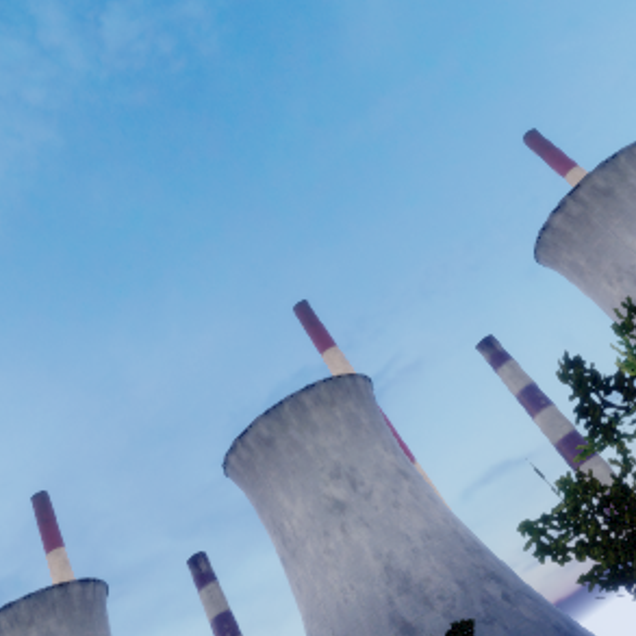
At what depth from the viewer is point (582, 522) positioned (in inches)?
656

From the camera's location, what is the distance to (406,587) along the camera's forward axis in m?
85.1

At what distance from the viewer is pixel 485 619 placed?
8269 centimetres

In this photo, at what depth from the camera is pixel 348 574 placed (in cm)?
8804

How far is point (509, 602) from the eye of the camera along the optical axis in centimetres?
8532

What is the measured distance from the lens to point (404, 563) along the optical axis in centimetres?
8682

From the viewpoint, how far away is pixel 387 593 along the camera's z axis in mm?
85298

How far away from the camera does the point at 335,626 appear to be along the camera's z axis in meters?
87.3

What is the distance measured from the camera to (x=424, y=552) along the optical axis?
87773 millimetres
